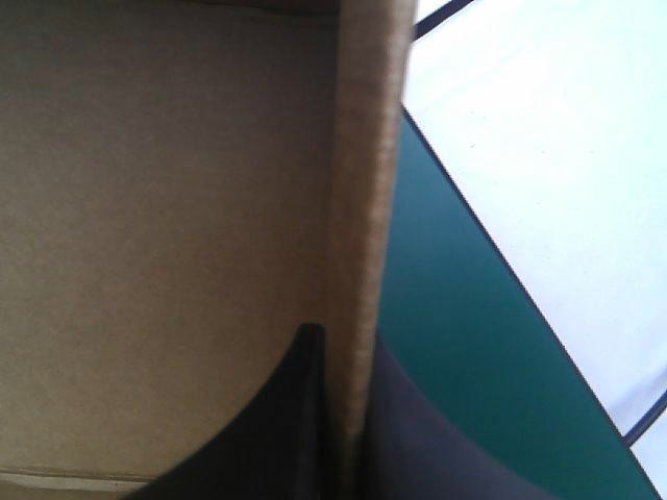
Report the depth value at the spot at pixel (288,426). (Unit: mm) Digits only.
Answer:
77
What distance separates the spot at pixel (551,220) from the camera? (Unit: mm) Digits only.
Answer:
317
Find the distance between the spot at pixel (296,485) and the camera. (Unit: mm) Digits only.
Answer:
61
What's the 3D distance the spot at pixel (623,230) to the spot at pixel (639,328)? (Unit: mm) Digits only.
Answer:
66
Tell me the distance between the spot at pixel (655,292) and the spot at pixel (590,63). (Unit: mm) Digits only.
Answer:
151
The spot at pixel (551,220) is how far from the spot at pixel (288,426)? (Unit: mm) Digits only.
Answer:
281
